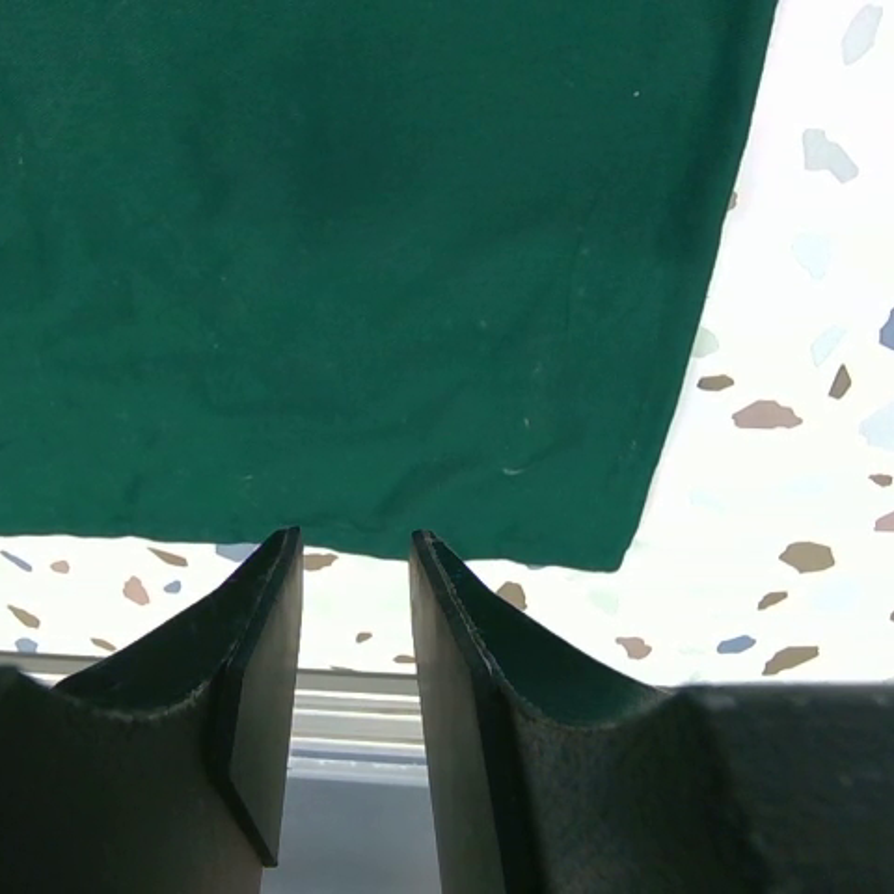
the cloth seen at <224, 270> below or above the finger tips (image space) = above
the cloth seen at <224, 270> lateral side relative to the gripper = left
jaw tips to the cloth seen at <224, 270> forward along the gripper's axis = 3.7 inches
